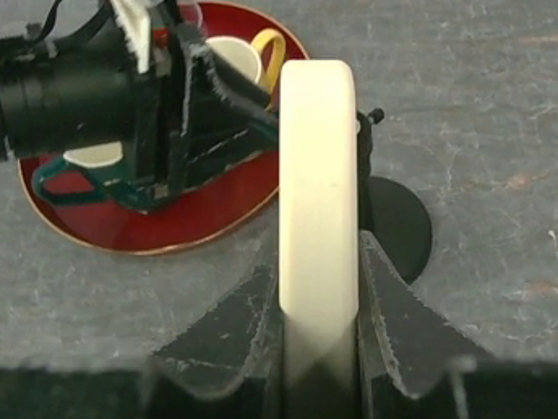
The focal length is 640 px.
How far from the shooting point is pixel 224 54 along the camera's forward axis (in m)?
0.545

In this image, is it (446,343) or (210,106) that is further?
(210,106)

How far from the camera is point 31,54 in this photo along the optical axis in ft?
0.972

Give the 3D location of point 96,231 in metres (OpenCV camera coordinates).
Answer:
(-0.168, 0.019, 0.606)

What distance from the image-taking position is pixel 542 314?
0.499 m

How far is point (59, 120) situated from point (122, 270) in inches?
12.06

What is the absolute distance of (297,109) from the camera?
98mm

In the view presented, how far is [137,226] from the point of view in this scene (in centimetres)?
60.1

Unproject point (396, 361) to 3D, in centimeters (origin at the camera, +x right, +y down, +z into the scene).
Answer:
(1.4, 1.8, 7.5)

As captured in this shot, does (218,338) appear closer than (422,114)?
Yes

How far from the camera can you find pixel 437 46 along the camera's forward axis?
641mm

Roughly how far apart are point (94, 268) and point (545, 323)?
391mm

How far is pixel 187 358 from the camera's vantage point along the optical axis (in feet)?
0.259

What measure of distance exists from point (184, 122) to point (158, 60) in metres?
0.040

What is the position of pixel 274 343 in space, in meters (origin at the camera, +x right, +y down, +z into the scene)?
(0.000, 0.018, 0.088)

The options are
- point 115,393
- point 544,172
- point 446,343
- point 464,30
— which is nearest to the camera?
point 115,393

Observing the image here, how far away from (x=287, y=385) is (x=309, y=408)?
0.029 m

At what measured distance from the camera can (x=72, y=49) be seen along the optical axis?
0.302m

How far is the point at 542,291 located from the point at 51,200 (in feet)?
1.351

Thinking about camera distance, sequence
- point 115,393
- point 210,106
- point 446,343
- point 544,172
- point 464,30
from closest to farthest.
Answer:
1. point 115,393
2. point 446,343
3. point 210,106
4. point 544,172
5. point 464,30

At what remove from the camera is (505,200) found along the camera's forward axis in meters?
0.549

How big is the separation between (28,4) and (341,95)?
0.789m

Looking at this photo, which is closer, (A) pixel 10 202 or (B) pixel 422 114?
(B) pixel 422 114
